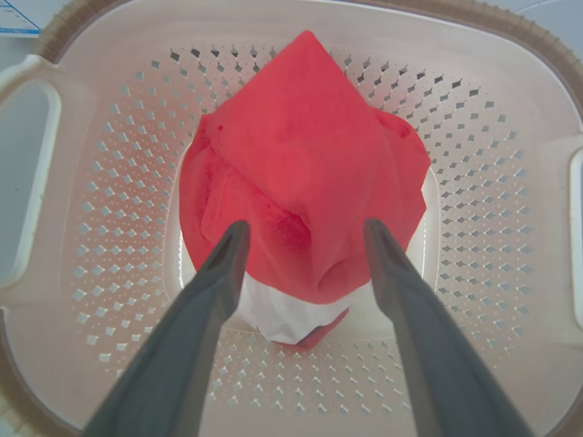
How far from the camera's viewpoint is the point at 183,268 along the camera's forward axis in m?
0.278

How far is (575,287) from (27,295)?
0.292 meters

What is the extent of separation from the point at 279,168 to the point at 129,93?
115mm

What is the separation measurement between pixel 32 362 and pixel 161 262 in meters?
0.123

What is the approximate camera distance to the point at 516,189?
19.1cm

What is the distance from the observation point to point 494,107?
18.4 cm

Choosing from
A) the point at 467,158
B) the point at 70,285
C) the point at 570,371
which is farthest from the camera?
the point at 467,158

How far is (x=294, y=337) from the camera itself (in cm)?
24.2

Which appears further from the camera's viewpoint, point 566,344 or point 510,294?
point 510,294

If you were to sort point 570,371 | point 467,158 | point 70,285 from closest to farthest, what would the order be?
1. point 570,371
2. point 70,285
3. point 467,158

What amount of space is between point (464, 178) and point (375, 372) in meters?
0.174

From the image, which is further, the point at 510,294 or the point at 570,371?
the point at 510,294

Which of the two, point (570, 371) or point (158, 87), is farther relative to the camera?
point (158, 87)

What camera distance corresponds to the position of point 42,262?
165 millimetres

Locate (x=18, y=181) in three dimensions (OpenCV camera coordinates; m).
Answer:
(-0.290, -0.039, 0.323)

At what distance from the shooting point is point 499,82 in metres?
0.169

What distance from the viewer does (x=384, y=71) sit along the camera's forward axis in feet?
0.623

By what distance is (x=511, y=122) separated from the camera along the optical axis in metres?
0.181

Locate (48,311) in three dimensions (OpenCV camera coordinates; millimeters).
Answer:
(-130, 50, 165)

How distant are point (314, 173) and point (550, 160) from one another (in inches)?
5.86

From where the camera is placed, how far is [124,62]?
0.575 feet

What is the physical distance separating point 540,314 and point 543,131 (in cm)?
11.2

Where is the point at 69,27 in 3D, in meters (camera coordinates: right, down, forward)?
(-0.107, -0.092, 0.141)
